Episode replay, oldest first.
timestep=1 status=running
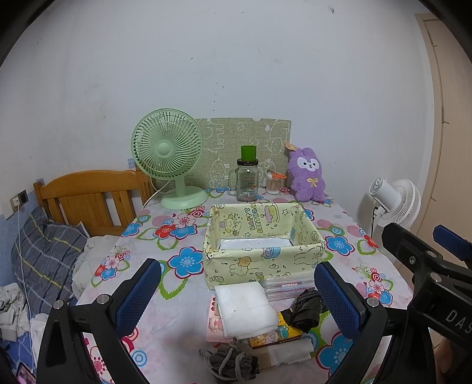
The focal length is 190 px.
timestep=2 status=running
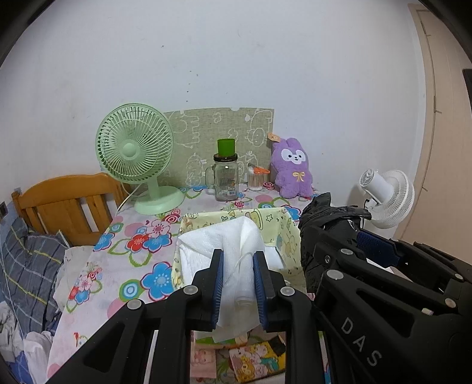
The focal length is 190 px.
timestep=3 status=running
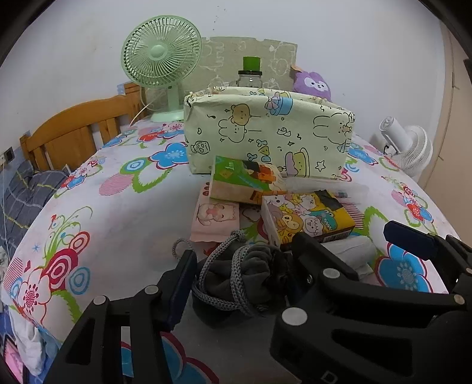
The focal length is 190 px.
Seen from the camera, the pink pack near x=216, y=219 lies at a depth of 15.5 cm.
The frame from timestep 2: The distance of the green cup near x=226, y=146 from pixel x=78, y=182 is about 63.5 cm.
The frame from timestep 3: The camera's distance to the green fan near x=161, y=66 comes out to 35.9 cm.
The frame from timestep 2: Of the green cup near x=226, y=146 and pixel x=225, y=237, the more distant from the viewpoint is the green cup near x=226, y=146.
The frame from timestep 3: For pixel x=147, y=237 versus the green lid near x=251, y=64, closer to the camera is pixel x=147, y=237.
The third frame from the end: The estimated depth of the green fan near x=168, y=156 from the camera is 48.7 cm.
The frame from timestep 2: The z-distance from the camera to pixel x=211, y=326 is 5.7 cm.
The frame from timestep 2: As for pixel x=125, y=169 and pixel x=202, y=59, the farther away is pixel x=202, y=59.
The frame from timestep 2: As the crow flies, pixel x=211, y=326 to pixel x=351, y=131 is 87.7 cm.
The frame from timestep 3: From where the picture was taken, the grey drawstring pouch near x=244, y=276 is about 7.6 cm away.
